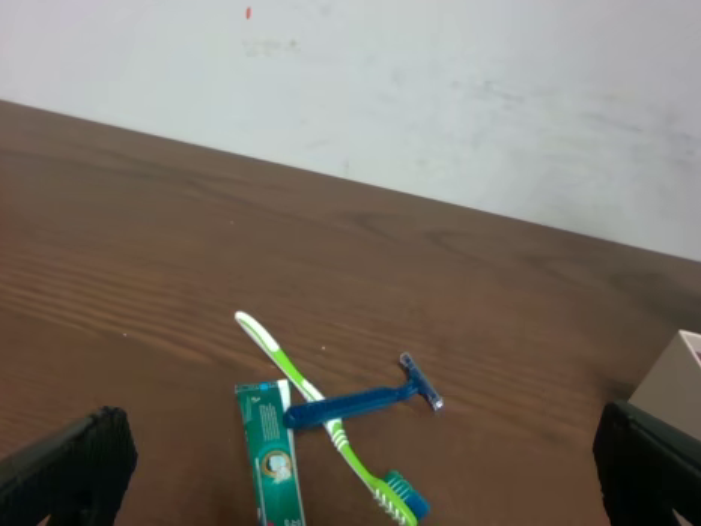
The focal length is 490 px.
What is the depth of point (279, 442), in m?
0.26
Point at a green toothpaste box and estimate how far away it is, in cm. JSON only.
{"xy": [264, 397], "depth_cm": 29.3}
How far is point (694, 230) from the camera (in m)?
0.59
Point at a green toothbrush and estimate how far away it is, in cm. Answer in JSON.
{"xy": [390, 501], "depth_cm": 25.4}
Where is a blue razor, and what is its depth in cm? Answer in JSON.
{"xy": [307, 415], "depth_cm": 28.3}
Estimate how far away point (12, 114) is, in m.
0.60
